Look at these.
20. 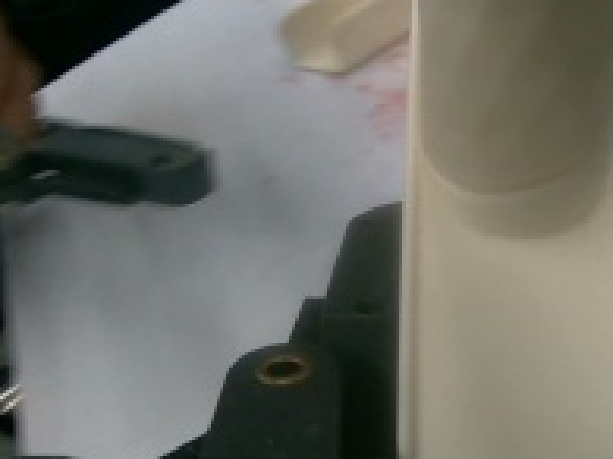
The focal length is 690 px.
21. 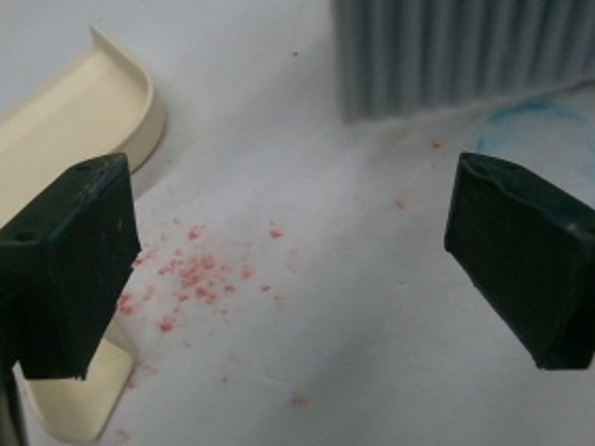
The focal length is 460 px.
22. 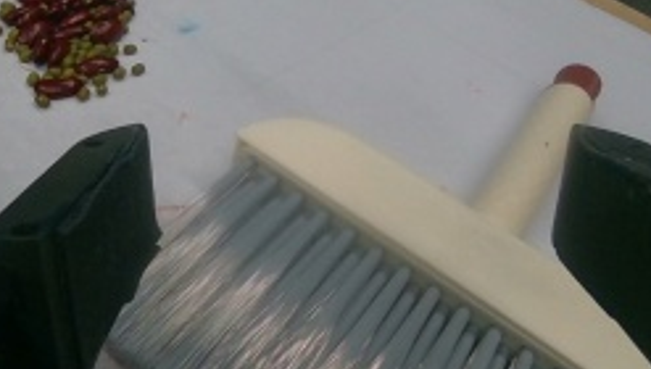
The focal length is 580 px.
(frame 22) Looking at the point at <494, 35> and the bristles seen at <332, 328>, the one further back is the point at <494, 35>.
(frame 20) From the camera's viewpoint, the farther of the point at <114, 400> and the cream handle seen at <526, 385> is the point at <114, 400>.
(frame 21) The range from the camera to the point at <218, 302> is 15.9 cm.
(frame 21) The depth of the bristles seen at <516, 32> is 14.8 cm.
